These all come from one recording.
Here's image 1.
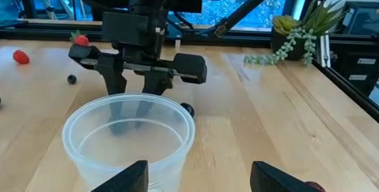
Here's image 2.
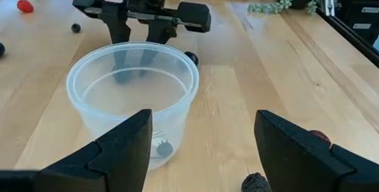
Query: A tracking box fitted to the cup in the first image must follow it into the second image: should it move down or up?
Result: up
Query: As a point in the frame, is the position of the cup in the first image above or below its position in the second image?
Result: below
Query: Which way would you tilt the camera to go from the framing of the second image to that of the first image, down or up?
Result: up
